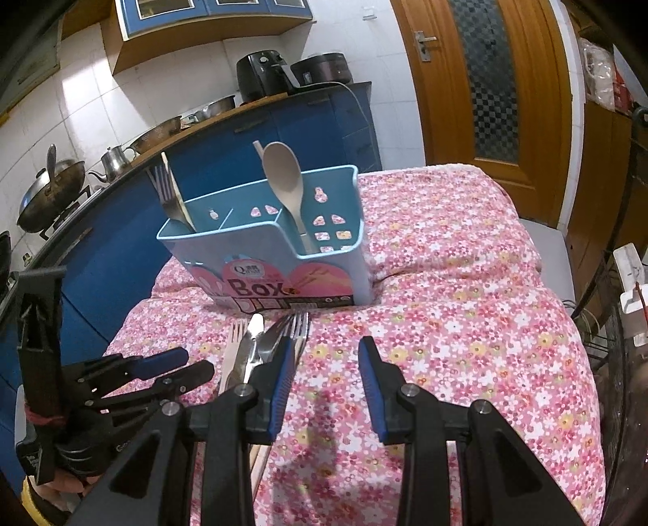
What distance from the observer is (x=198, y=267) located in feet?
0.714

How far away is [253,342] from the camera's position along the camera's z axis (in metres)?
0.214

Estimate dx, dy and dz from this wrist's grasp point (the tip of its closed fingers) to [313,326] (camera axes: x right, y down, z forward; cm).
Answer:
(-1.1, 0.2, 8.5)

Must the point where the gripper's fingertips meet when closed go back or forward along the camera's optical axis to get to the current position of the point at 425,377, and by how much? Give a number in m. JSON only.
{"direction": "forward", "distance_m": 0.023}

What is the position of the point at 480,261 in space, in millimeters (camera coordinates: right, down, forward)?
(159, -20, 219)

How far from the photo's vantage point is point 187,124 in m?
0.766

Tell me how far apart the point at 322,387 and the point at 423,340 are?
0.273 ft

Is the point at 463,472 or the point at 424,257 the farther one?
the point at 424,257

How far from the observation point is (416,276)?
23.9cm

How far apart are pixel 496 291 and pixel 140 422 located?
276mm

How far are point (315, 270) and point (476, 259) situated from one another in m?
0.166

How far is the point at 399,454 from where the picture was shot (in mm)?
119

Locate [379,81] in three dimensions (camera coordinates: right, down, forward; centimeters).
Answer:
(30.8, -112.5, 104.0)

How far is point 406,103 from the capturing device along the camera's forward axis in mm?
1065

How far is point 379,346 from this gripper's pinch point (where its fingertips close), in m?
0.069

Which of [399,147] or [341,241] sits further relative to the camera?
[399,147]

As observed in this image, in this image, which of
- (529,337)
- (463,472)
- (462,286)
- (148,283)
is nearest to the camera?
(463,472)

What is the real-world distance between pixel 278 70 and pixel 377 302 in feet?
3.806

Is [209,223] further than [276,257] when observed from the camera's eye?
Yes

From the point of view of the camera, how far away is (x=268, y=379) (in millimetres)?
85

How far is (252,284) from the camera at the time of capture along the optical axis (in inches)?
8.44

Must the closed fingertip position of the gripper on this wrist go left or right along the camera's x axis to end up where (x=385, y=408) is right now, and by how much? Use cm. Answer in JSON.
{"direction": "right", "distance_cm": 1.9}

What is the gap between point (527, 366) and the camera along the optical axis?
0.127 m

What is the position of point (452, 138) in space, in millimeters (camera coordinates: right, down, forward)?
(678, -760, 1029)

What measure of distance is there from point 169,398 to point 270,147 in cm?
19.5

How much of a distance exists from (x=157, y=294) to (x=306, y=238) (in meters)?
0.338

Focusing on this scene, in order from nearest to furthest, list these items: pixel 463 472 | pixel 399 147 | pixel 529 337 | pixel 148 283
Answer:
1. pixel 463 472
2. pixel 529 337
3. pixel 148 283
4. pixel 399 147
